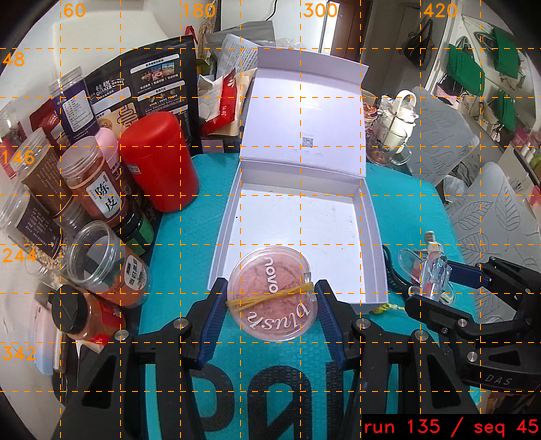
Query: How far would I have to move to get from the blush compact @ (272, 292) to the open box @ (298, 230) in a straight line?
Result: 22.7 cm
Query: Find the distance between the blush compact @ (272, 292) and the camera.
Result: 10.8 cm
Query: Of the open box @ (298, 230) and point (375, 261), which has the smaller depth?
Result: Point (375, 261)
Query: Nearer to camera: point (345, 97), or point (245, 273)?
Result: Point (245, 273)
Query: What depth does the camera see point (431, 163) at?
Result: 56.4 cm
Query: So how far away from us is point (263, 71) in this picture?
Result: 33.5 cm
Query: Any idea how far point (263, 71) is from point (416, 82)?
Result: 202.8 cm
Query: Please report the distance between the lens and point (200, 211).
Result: 33.9 cm
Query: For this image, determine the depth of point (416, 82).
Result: 123.6 cm
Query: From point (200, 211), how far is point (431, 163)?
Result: 77.7 cm
